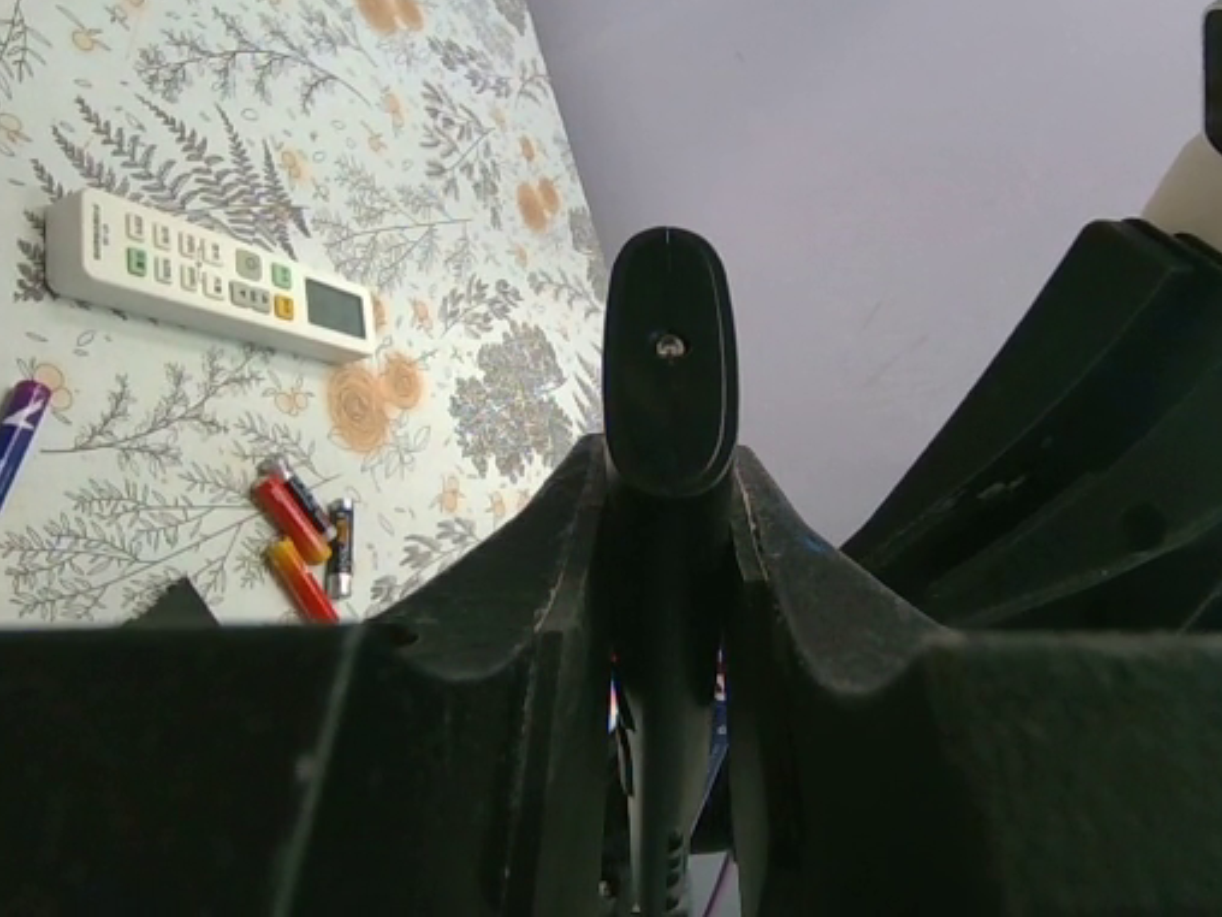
Determine the physical width of the white remote.
1: 0.038 meters 2: 0.069 meters
Answer: 1
how far away is the white remote from the camera in this shot
1: 0.323 meters 2: 1.168 meters 3: 0.761 meters 4: 0.495 meters
Answer: 1
Based on this photo, what's the distance between the white remote at (116, 253) and the blue-purple battery at (10, 441)?
1: 0.283 meters 2: 0.074 meters 3: 0.145 meters 4: 0.038 meters
Answer: 2
